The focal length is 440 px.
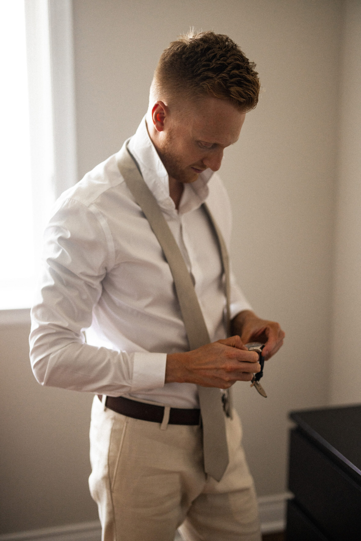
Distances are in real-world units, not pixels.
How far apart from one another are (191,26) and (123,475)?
1471mm

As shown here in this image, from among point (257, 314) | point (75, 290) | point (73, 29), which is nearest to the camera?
point (75, 290)

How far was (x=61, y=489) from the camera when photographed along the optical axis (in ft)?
5.67

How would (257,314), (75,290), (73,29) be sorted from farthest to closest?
(257,314) → (73,29) → (75,290)

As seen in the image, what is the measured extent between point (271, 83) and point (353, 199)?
21.9 inches

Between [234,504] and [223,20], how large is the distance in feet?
5.23

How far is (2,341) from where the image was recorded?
160cm

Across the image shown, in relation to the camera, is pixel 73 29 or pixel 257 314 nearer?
pixel 73 29

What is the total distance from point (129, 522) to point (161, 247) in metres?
0.64

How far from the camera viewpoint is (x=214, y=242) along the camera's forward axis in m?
1.19

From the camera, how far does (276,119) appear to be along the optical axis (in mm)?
1714

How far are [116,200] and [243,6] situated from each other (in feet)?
3.55

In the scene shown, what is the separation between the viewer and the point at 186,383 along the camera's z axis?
3.45 ft

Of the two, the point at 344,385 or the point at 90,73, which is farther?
the point at 344,385

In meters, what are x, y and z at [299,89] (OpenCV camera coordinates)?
(0.47, -0.71, 1.71)

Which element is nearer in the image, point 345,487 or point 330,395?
point 345,487

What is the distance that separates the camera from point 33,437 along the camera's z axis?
168 centimetres

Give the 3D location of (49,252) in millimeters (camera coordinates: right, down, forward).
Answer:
(-280, -39, 932)

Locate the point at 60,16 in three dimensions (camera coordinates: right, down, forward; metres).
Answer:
(-0.40, -0.84, 1.45)

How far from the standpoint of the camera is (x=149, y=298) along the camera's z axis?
1016 mm

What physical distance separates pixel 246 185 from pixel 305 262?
1.40 ft

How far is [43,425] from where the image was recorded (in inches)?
66.2

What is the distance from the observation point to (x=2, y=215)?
65.5 inches
